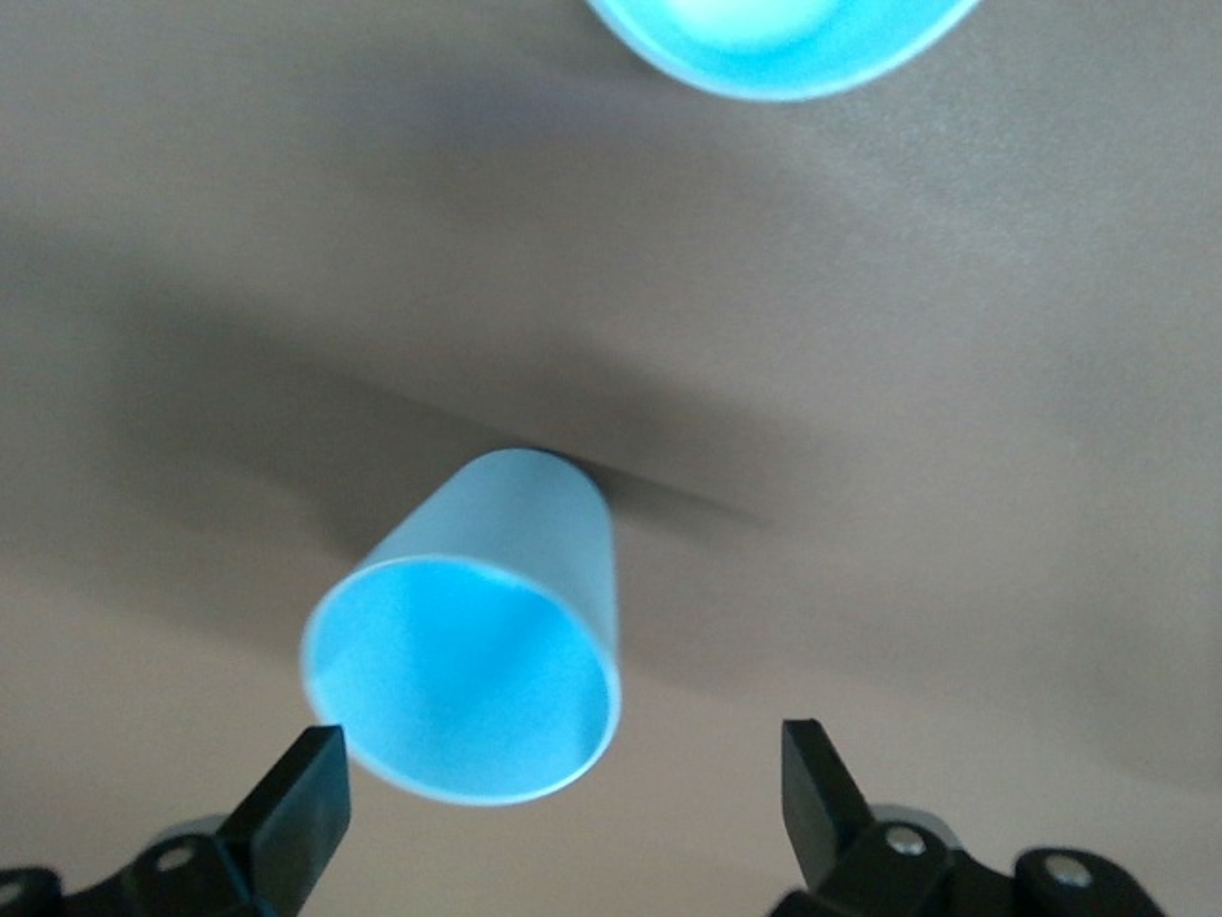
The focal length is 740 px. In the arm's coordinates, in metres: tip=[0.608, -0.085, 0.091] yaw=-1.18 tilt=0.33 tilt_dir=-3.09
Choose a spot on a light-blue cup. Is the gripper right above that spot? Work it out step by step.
Light-blue cup: pixel (461, 654)
Where the gripper would land: (611, 525)
Gap right in the picture ≈ -0.044 m
Gap up in the picture ≈ -0.029 m
Picture right, in the arm's axes = (cos(yaw), sin(yaw)) = (cos(-1.18), sin(-1.18)) = (0.381, -0.925)
Picture up, in the arm's axes = (-sin(yaw), cos(yaw)) = (0.925, 0.381)
Move = gap right × picture right + gap up × picture up = -0.044 × (0.381, -0.925) + (-0.029) × (0.925, 0.381) = (-0.044, 0.030) m
Target = tip + move = (0.608, -0.085) + (-0.044, 0.030) = (0.564, -0.055) m
Distance to move = √((-0.044)² + 0.030²) = 0.053 m
Lined up (within 0.02 m)? 0.053 ≥ 0.02, so no
